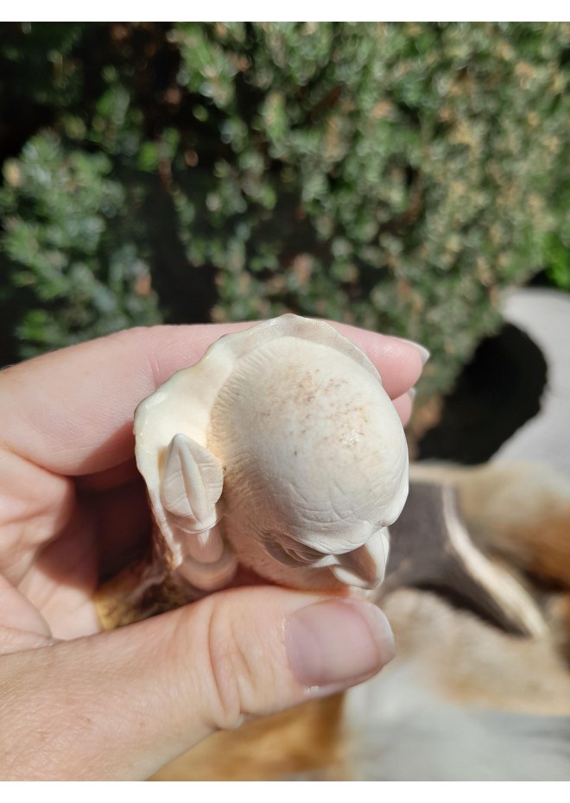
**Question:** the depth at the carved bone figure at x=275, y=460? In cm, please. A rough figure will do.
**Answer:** about 13 centimeters

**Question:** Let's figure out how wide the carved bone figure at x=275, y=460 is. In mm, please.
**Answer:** about 41 millimeters

